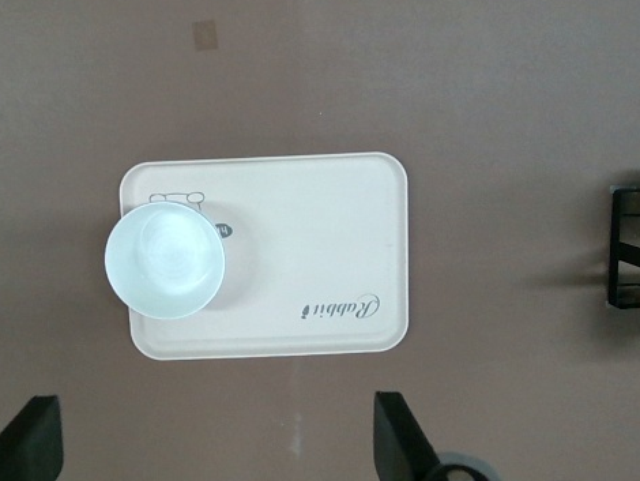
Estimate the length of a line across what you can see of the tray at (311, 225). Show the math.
Actual span ≈ 21.9 cm
Edges: (262, 158), (270, 354)
Span in the image = √((270 − 262)² + (354 − 158)²) = 196 px
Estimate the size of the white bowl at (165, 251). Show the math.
Actual span ≈ 11.8 cm
Edges: (105, 260), (224, 260)
Span in the image = 224 − 105 = 119 px
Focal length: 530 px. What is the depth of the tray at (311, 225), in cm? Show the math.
Distance = focal length × actual span ÷ span in the image = 530 × 21.9 ÷ 196 = 59.2 cm
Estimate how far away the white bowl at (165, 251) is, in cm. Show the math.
Distance = focal length × actual span ÷ span in the image = 530 × 11.8 ÷ 119 = 52.6 cm
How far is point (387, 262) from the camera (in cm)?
57.7
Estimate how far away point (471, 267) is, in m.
0.578
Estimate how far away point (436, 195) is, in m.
0.568
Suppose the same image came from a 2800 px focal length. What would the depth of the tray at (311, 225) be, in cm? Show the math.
Distance = focal length × actual span ÷ span in the image = 2800 × 21.9 ÷ 196 = 312.9 cm
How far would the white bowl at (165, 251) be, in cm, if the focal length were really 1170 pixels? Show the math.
Distance = focal length × actual span ÷ span in the image = 1170 × 11.8 ÷ 119 = 116.0 cm
